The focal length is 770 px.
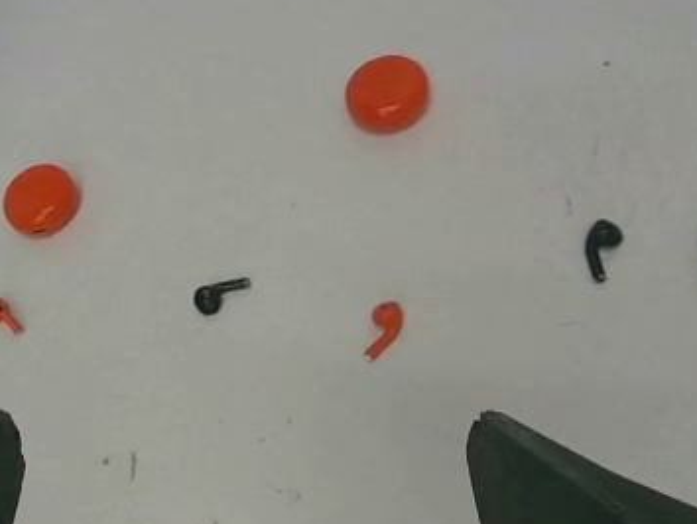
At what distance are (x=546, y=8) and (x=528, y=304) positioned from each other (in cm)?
20.0

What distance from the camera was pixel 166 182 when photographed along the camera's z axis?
47.8cm

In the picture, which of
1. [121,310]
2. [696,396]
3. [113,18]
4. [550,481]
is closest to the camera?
[550,481]

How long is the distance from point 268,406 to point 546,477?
11.27 inches

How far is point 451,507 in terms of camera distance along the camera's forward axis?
0.347m

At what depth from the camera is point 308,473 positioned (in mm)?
366

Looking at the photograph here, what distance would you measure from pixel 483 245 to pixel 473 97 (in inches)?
3.98

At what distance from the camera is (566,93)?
1.498 feet

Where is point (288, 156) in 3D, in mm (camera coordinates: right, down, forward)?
(-37, -63, 470)

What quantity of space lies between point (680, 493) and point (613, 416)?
42 millimetres

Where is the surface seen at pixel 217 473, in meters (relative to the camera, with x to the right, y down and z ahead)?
(-0.066, 0.107, 0.374)

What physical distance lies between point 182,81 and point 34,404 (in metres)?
0.238

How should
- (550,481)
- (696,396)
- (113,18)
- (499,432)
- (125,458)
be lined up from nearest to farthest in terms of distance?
1. (550,481)
2. (499,432)
3. (696,396)
4. (125,458)
5. (113,18)

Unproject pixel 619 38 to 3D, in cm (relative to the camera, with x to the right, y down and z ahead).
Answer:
(15.2, -12.5, 46.9)

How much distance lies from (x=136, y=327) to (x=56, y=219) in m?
0.097

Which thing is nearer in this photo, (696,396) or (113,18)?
(696,396)

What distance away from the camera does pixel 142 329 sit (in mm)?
425

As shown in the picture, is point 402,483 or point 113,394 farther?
point 113,394

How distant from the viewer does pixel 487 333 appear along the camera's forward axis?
0.389 m

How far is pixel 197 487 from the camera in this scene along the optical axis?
37.2 centimetres

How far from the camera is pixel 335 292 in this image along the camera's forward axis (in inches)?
16.37

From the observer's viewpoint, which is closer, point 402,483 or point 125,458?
point 402,483

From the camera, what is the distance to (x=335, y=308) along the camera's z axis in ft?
1.348
